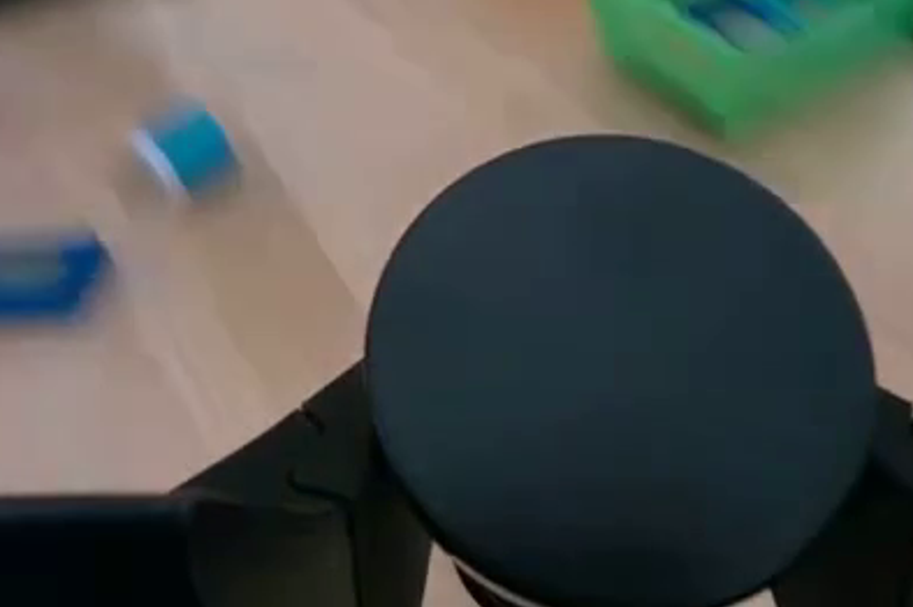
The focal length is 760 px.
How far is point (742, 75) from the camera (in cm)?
29.0
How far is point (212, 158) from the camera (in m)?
0.331
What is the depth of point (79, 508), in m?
0.036
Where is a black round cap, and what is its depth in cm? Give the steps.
Pixel: (619, 364)
Opposite edges: (410, 227), (822, 526)
Size in pixels = √((822 − 410)² + (526 − 227)²) = 509 px
True size ≈ 4.4 cm
Depth = focal length × true size ÷ size in pixels = 760 × 4.4 ÷ 509 = 6.6 cm
